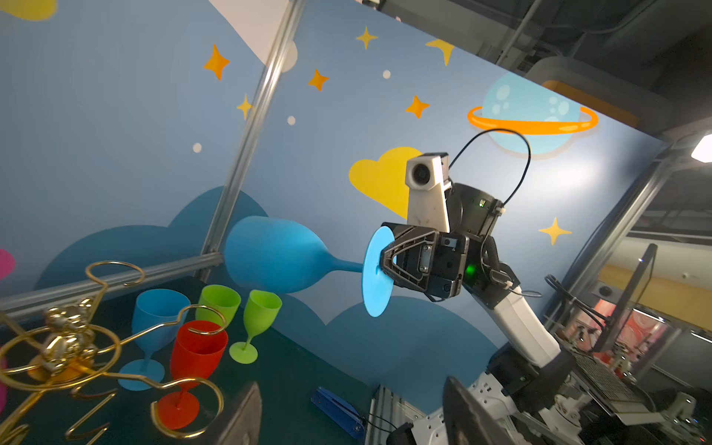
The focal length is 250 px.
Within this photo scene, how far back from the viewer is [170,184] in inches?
25.02

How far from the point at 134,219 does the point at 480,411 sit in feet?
2.51

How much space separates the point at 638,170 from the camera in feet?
2.09

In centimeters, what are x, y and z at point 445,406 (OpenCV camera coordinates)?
(3.3, 5.1, 8.7)

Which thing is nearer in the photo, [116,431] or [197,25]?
[116,431]

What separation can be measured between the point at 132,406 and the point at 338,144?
0.73m

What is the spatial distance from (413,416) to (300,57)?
1.09 m

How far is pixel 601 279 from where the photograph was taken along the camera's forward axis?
0.65 m

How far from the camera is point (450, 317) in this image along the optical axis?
76.9cm

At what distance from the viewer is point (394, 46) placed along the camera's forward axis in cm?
69.9

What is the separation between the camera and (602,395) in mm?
591

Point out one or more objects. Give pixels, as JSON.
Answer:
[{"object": "blue wine glass", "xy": [270, 258]}, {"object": "gold wire wine glass rack", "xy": [69, 338]}, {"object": "red glass", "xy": [198, 347]}]

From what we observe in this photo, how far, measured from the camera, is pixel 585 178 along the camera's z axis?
659 mm

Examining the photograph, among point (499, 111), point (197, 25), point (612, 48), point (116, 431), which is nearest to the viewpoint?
point (116, 431)

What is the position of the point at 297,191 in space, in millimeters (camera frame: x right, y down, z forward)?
(-173, -168, 807)

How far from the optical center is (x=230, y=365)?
620 millimetres

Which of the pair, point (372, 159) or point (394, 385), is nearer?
point (372, 159)

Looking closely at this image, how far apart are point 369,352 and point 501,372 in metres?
0.46
